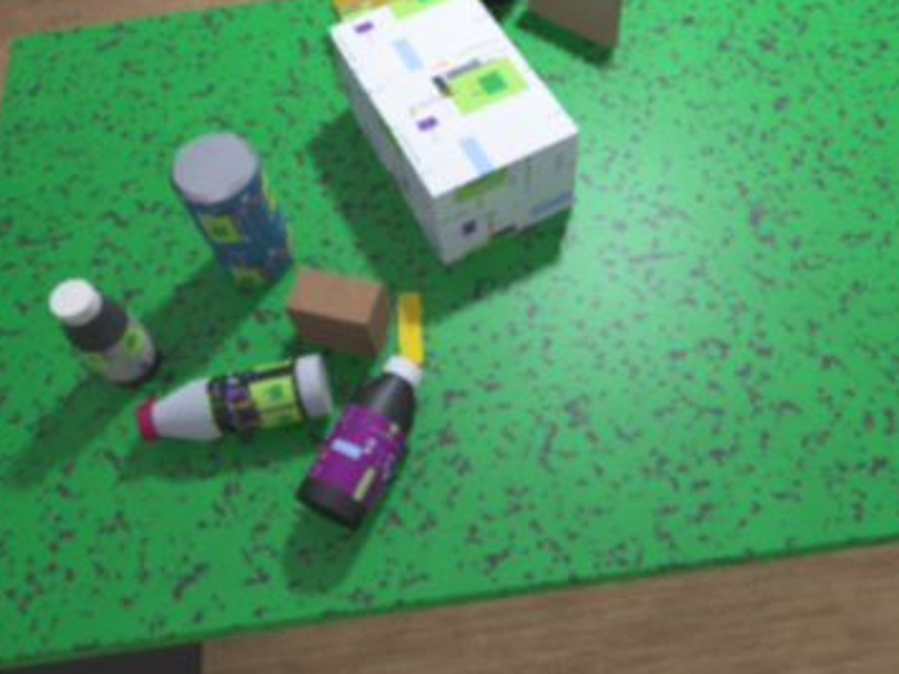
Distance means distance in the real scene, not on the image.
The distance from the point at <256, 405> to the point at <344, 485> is 99 mm.
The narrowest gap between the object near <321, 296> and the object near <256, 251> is 41 mm.
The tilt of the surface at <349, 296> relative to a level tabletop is 0°.
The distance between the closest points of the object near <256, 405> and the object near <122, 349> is 31 mm.
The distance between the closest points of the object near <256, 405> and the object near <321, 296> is 20 mm.
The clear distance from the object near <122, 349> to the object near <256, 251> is 82 mm.
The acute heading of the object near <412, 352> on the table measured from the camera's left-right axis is 87°.
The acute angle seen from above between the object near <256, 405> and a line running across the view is 11°.
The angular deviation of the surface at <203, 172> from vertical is 90°.
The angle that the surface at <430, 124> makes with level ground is 0°.
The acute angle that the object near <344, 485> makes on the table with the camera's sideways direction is 64°.
